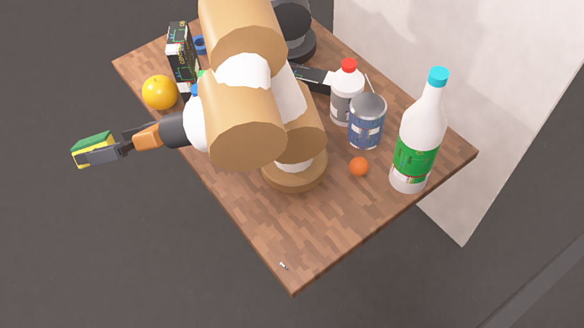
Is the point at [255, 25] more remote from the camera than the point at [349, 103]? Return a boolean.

false

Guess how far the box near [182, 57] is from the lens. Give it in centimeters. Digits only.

94.2

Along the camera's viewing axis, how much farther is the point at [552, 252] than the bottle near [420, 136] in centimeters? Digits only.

97.5

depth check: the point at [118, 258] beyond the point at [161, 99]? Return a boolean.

true

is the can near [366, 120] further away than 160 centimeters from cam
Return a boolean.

false

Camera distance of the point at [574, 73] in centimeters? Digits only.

99.1

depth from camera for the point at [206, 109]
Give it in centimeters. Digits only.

61.7

